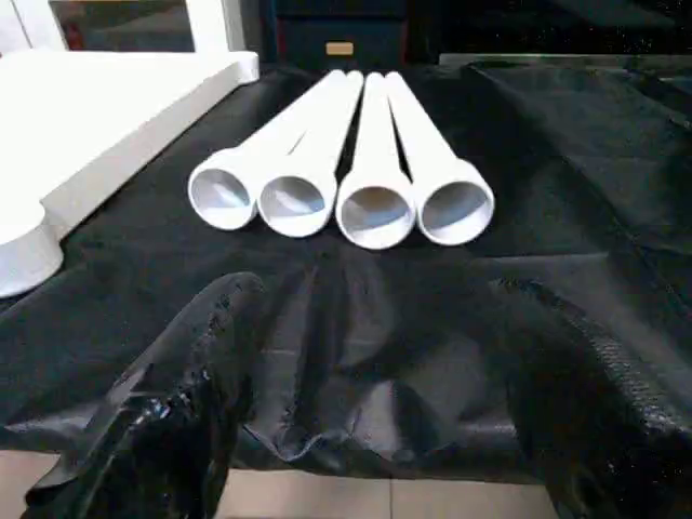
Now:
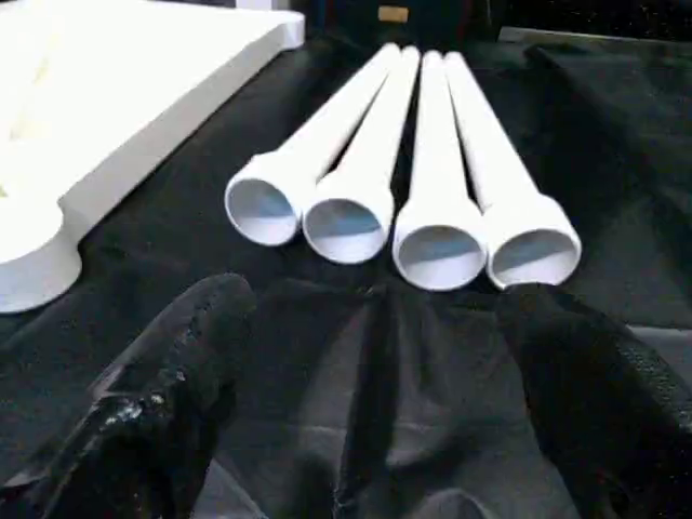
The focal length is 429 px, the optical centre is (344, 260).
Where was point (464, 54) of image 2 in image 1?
[401, 72]
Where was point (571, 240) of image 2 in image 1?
[484, 191]
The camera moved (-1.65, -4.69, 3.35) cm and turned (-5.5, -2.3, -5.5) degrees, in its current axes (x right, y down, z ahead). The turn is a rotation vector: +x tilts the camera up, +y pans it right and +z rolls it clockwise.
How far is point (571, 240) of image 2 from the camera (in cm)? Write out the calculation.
In image 1: (484, 191)
Lens distortion: small
Without the rotation = (484, 191) rotated by (5.5, 2.3, 5.5) degrees = (514, 162)
Parallax in y = 162 - 240 = -78 px
Pixels from centre = 162 - 260 = -98 px
Depth = (focal length * move down - pixels from centre * move ahead) / parallax = (429 * (-4.69) - (-98) * 3.35) / (-78) = (-2012.01 - (-328.3)) / (-78) = -1683.71 / (-78) = 21.6 cm
